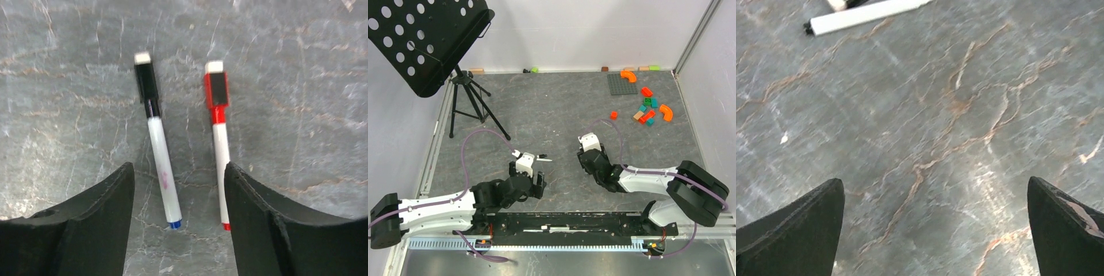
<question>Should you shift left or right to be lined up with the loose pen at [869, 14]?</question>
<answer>left</answer>
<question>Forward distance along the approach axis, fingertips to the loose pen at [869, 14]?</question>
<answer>11.4 cm</answer>
